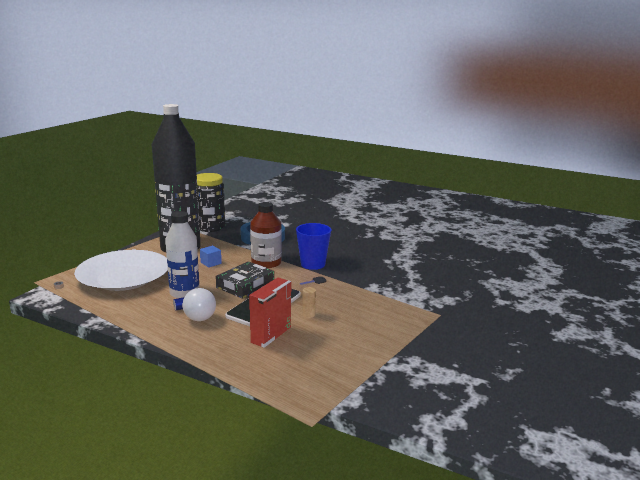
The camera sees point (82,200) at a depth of 4.08 m.
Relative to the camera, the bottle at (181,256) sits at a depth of 1.09 m.
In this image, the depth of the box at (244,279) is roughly 1.14 m.
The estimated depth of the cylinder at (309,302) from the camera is 1.05 m.
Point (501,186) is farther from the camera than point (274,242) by 3.37 m.
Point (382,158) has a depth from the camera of 5.30 m.
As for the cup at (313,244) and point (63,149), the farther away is point (63,149).
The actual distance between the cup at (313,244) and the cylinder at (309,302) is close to 0.20 m.
